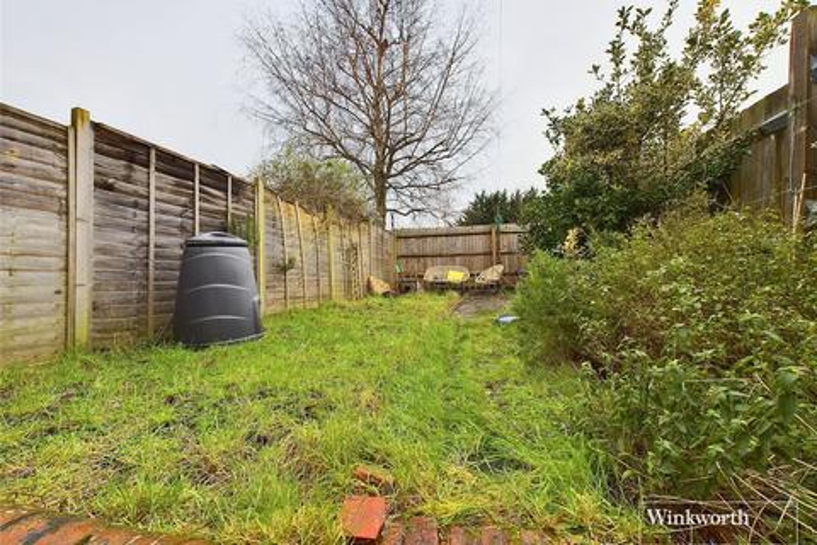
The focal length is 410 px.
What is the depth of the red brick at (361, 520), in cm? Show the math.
Edge pixels: (339, 517), (386, 517)
Actual span ~ 12.8 cm
Span in the image = 386 - 339 = 47 px
Depth = focal length * actual span / span in the image = 410 * 12.8 / 47 = 111.7 cm
